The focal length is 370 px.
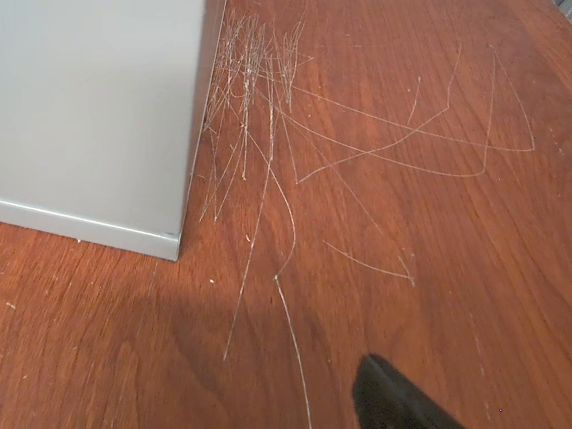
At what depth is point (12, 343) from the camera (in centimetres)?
14.2

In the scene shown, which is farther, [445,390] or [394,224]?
[394,224]

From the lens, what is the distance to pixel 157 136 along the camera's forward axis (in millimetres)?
114

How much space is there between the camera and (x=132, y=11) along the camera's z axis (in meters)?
0.08

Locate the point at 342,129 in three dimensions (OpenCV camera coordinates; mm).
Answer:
(33, -52, 259)

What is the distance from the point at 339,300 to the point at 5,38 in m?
0.17

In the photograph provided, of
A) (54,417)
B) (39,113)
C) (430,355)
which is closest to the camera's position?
(39,113)

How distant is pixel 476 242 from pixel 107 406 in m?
0.20

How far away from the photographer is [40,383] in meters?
0.14

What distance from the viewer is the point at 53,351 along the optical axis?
146 millimetres

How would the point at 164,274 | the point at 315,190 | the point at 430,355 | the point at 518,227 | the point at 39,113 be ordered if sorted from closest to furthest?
the point at 39,113, the point at 164,274, the point at 430,355, the point at 315,190, the point at 518,227

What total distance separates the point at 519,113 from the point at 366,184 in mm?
137

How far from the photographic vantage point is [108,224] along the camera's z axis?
0.16 m

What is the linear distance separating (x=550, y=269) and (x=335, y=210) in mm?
106

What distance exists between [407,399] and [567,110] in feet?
0.99

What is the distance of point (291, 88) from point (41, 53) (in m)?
0.20

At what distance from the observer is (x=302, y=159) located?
237 mm

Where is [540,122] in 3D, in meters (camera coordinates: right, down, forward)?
(0.160, -0.061, 0.309)

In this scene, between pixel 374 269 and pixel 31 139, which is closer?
pixel 31 139

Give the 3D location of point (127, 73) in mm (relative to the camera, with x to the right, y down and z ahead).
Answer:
(-44, -37, 95)

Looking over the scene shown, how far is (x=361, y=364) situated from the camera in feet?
0.36

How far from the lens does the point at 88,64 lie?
0.301 feet

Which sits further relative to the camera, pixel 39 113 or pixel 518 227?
pixel 518 227
